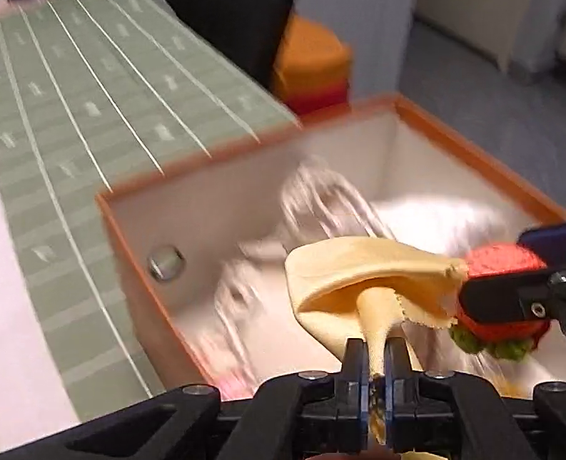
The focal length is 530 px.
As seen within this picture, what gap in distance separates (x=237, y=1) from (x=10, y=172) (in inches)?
15.57

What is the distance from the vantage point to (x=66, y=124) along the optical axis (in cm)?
51.6

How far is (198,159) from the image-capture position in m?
0.290

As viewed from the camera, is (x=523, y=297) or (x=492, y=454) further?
(x=523, y=297)

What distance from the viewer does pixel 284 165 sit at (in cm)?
32.9

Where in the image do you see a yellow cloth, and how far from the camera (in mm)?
(358,273), 179 mm

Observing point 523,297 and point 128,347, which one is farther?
point 128,347

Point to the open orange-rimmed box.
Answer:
(133, 248)

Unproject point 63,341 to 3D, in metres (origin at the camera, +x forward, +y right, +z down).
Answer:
(0.328, -0.147, 0.072)

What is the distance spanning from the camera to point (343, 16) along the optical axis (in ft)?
4.565

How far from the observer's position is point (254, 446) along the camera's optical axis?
0.079 m

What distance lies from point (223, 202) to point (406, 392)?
227mm

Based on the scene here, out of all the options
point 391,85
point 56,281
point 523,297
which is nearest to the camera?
point 523,297

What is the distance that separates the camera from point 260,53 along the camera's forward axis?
2.153 feet

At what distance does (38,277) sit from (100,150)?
0.523 ft

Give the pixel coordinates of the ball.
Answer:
(504, 264)

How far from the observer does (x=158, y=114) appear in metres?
0.529

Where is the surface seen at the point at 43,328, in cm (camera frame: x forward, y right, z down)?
(33.3, -16.5, 6.5)

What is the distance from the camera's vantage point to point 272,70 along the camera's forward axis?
2.262 feet

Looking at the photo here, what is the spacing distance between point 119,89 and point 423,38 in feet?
7.722
